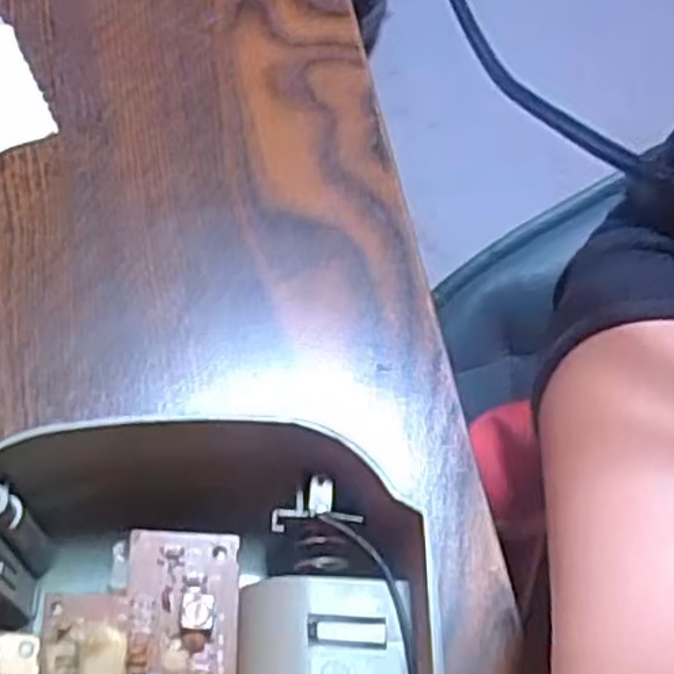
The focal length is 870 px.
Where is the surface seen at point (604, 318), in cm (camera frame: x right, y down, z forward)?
(7.1, -0.4, 25.7)

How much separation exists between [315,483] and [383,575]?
2.6cm

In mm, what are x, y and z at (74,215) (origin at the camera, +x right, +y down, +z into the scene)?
(-87, -40, 278)

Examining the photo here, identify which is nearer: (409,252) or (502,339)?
(409,252)

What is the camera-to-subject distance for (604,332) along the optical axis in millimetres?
255

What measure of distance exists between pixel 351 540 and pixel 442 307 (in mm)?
322

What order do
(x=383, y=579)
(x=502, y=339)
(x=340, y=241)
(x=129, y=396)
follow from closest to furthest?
1. (x=383, y=579)
2. (x=129, y=396)
3. (x=340, y=241)
4. (x=502, y=339)

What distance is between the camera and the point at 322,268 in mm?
284

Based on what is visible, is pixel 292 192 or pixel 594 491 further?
pixel 292 192

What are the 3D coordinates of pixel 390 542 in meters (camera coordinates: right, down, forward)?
(0.011, 0.047, 0.202)

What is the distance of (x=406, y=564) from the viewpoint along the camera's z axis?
201 mm

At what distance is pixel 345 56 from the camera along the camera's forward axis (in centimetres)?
32.6

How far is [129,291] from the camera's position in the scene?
0.883 ft

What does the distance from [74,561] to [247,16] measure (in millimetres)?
212

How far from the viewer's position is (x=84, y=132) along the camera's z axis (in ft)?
0.97

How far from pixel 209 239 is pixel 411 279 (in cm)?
6.5

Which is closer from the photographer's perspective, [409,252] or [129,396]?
[129,396]

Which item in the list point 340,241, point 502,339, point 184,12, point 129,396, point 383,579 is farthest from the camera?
point 502,339

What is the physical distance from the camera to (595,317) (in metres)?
0.26

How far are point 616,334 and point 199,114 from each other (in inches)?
6.07

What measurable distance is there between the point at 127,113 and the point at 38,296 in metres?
0.08

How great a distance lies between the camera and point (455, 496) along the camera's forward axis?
0.827ft

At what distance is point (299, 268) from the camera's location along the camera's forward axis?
0.927 ft
